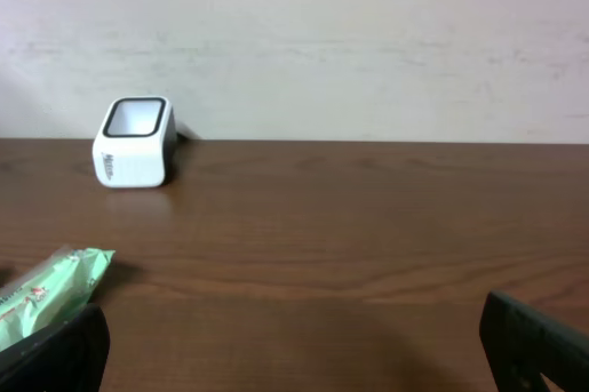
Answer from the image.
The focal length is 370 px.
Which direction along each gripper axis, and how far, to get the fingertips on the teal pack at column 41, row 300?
17.9 centimetres left, 10.8 centimetres down and 14.0 centimetres forward
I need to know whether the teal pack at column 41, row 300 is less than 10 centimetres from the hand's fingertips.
No
